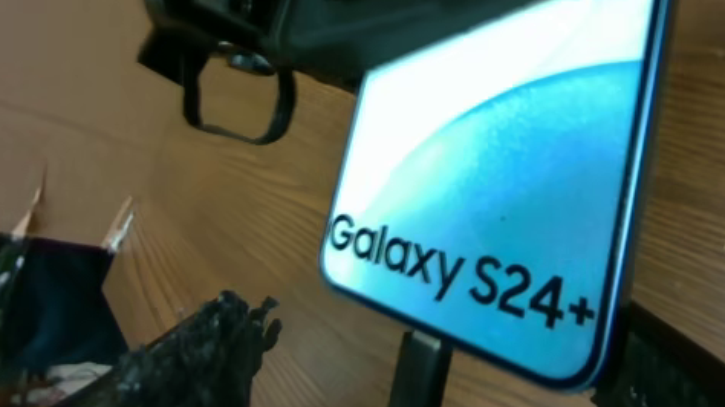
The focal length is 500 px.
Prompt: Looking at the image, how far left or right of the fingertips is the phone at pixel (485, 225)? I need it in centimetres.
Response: 1.0 centimetres right

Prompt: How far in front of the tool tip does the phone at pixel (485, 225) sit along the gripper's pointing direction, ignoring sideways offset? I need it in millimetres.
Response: 10 millimetres

